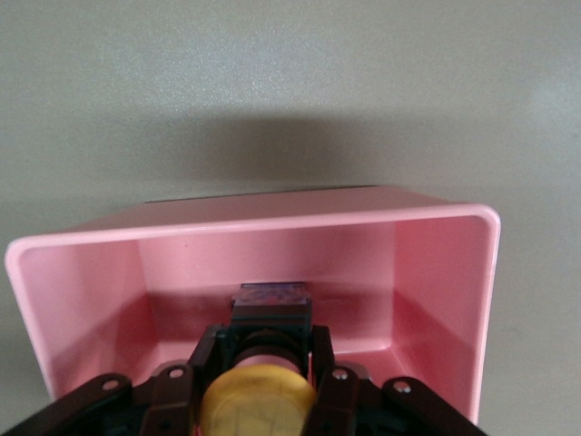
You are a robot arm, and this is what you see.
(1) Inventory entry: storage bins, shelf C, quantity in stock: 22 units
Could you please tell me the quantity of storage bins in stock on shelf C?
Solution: 22 units
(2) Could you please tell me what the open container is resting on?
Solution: A plain grey surface
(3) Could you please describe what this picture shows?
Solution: A black gripper with a round yellow part or object between its arms is positioned over an open pink plastic container on a plain grey surface.
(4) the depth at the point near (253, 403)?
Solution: around 10.1 centimetres
